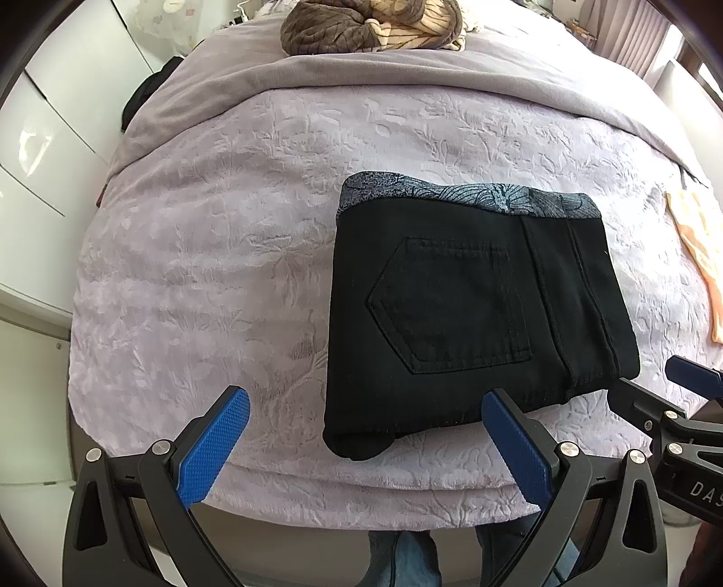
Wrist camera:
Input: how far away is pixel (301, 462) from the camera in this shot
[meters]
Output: 0.209m
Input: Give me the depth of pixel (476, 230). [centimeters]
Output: 21.0cm
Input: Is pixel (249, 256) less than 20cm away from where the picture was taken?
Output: No
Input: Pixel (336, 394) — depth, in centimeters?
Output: 18.0cm
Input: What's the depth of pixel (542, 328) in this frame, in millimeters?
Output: 187mm
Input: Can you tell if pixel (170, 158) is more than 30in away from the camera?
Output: No
